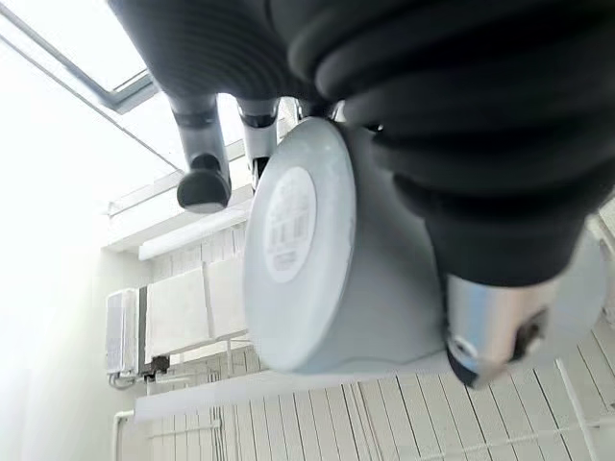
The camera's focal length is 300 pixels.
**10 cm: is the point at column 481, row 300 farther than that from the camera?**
No

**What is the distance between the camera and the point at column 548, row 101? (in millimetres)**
It's roughly 45 mm from the lens.

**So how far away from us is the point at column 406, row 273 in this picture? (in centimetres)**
That's 8.1 cm.

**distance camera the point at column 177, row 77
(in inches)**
Depth: 3.3 in.

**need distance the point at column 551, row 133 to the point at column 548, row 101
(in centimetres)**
Looks like 0.5 cm.

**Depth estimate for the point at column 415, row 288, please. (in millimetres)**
It's about 83 mm away.

